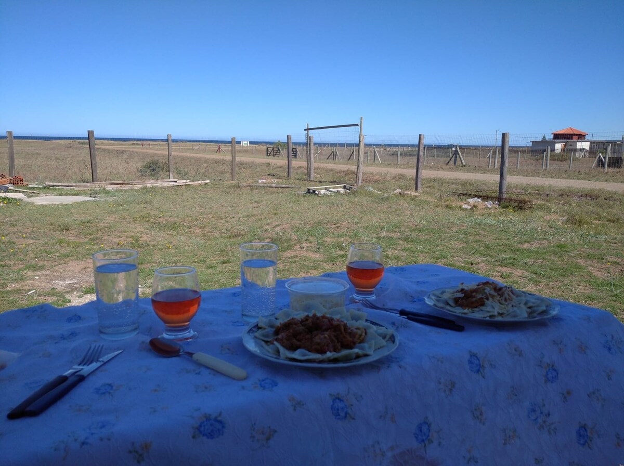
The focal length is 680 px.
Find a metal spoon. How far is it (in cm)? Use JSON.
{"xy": [198, 357], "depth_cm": 103.8}
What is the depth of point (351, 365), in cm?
101.2
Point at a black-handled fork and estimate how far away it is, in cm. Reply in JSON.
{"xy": [57, 381], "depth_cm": 96.7}
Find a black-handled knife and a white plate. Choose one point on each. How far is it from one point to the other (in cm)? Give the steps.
Black-handled knife: at (65, 387), depth ~ 95.6 cm
White plate: at (324, 364), depth ~ 99.6 cm
Offset across the image ~ 36.6 cm
Depth offset = 99.6 - 95.6 = 4.0 cm
Straight-line distance = sqrt(offset across the image**2 + depth offset**2) = sqrt(36.6**2 + 4.0**2) = 36.8 cm
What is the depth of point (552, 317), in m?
1.284
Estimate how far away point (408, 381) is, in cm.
106.0
